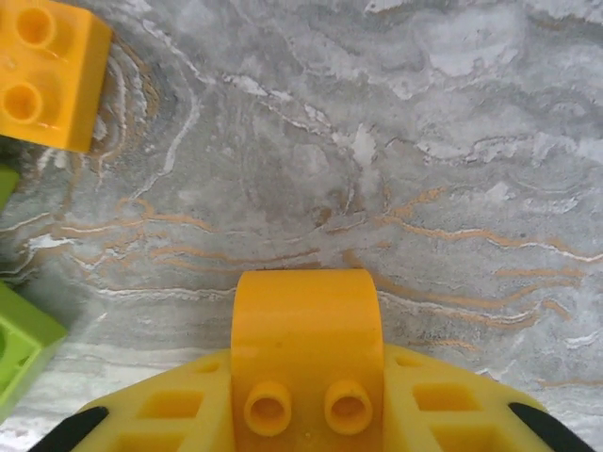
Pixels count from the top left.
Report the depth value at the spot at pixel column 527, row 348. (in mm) About 95 mm.
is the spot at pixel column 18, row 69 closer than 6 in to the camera Yes.
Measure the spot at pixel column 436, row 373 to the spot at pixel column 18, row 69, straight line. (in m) About 0.111 m.
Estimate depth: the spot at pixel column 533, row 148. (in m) About 0.091 m.
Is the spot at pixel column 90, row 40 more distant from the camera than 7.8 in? No.
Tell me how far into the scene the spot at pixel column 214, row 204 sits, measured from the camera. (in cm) About 9.3 cm.
